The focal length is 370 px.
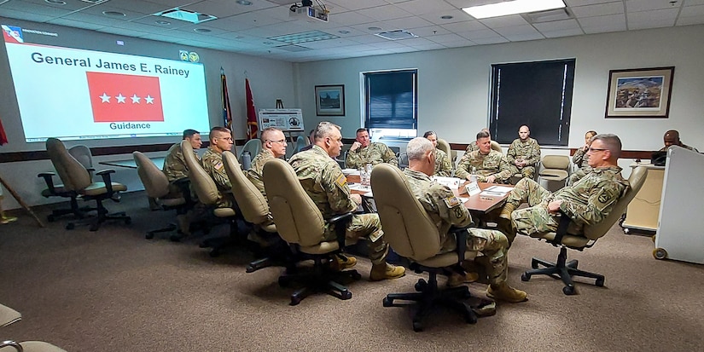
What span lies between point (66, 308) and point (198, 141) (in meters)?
2.45

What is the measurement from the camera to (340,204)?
8.39 feet

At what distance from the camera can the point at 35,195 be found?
5266 mm

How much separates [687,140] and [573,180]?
341 centimetres

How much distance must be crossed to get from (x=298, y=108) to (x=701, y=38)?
7.10 meters

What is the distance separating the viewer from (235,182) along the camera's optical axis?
115 inches

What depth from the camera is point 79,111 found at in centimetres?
543

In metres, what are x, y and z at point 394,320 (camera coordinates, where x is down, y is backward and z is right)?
(0.94, -2.39, 0.28)

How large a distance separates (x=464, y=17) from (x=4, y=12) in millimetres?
5567

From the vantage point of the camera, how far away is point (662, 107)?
5.32 metres

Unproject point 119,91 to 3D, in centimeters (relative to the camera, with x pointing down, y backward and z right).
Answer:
(-132, -576, -365)

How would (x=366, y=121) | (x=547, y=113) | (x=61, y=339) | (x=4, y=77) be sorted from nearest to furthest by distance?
(x=61, y=339), (x=4, y=77), (x=547, y=113), (x=366, y=121)

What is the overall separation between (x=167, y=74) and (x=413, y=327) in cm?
602

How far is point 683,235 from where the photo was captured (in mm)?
3221

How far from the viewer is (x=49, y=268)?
3357 millimetres

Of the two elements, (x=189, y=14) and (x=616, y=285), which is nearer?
(x=616, y=285)

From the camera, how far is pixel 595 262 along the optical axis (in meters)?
3.32

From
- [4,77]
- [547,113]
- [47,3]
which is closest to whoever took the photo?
[47,3]

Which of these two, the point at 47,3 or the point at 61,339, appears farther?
the point at 47,3

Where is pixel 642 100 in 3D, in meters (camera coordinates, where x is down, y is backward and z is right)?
(-1.12, -5.42, 4.28)

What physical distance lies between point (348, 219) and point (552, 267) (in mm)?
1722

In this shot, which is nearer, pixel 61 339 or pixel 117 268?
pixel 61 339

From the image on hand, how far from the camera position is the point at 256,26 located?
5.10m
